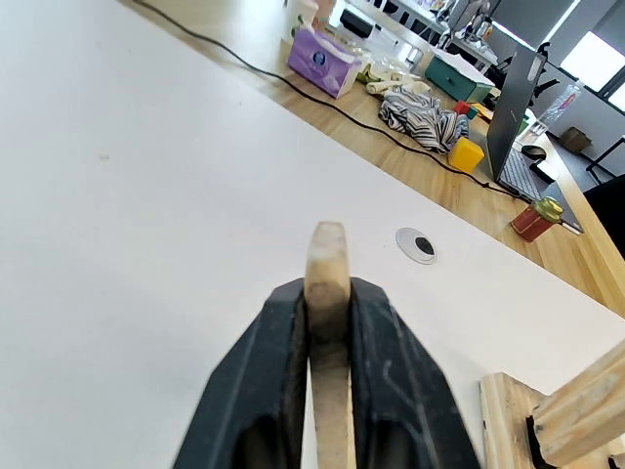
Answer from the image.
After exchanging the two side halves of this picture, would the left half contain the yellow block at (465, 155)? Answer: Yes
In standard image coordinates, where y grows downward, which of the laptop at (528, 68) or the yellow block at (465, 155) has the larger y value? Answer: The yellow block
